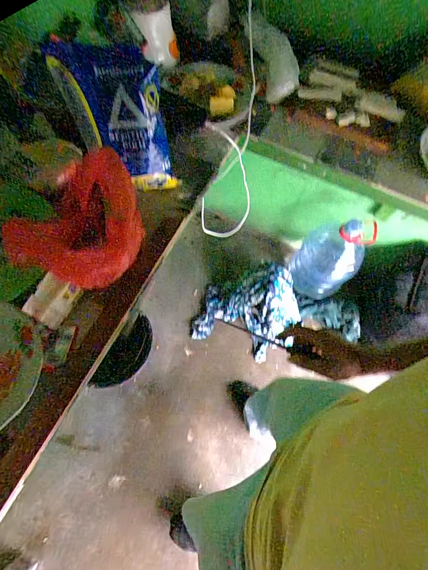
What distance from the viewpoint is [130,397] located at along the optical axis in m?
1.263

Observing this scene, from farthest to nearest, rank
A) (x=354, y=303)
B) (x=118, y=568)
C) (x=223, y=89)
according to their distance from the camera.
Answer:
1. (x=354, y=303)
2. (x=118, y=568)
3. (x=223, y=89)

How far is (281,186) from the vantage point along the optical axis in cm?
127.9

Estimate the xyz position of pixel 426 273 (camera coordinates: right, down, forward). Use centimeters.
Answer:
(83.5, -4.7, 125.9)

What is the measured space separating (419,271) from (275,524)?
3.882 feet

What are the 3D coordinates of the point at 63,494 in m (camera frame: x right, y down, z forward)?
(-0.536, 0.744, 1.139)

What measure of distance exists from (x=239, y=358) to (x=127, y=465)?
0.588 m

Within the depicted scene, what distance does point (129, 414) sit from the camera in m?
1.245

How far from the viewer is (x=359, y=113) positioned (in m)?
0.746

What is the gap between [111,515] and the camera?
1127mm

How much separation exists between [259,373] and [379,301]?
0.583 metres

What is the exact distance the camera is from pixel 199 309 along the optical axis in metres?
1.466

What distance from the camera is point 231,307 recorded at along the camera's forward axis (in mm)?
1412

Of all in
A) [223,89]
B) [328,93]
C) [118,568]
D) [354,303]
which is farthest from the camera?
[354,303]

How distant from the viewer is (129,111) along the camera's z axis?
1.713ft

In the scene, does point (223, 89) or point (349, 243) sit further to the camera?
point (349, 243)

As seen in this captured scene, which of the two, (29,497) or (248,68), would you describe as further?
(29,497)

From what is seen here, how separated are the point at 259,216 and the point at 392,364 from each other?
1.029 metres

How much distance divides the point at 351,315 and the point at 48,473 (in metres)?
1.331

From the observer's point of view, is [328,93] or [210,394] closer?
[328,93]

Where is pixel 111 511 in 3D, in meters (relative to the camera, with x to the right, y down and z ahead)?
(-0.361, 0.800, 1.133)

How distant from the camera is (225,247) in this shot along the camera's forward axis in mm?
1568

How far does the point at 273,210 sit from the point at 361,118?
666 millimetres
